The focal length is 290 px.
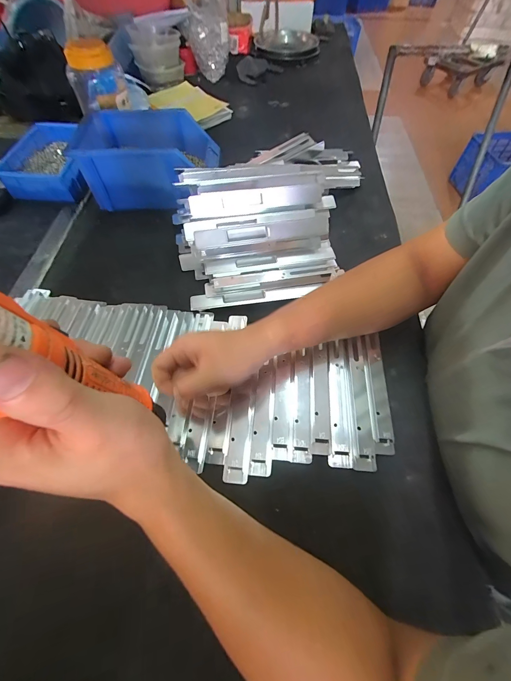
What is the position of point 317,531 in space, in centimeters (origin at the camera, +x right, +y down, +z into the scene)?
(6.6, 20.2, 30.5)

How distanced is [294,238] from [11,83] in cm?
77.1

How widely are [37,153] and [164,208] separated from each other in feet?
1.03

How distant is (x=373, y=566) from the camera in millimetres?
283

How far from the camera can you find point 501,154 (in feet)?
5.31

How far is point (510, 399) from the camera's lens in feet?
0.68

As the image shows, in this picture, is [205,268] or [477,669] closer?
[477,669]

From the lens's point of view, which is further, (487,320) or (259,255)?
(259,255)

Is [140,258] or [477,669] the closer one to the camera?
[477,669]

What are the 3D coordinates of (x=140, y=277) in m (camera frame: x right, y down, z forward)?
(-0.198, -0.109, 0.496)

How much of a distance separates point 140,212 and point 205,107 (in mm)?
414

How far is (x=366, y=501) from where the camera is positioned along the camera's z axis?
0.32 meters

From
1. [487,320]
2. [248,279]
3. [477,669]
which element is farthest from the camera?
[248,279]

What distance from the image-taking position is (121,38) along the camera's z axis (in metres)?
0.69

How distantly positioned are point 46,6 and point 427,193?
2.01 m

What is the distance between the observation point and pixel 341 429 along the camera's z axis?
1.121ft

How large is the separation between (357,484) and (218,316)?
28.8 centimetres

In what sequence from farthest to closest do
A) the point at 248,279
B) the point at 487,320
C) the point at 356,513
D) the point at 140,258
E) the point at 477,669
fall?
the point at 140,258 → the point at 248,279 → the point at 356,513 → the point at 487,320 → the point at 477,669

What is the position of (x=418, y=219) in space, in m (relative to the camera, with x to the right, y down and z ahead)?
(1.087, -0.811, 1.923)

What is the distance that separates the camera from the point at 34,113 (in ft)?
2.29

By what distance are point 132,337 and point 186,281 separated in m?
0.13

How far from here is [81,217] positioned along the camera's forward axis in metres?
0.54

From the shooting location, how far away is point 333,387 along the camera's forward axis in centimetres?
37.0
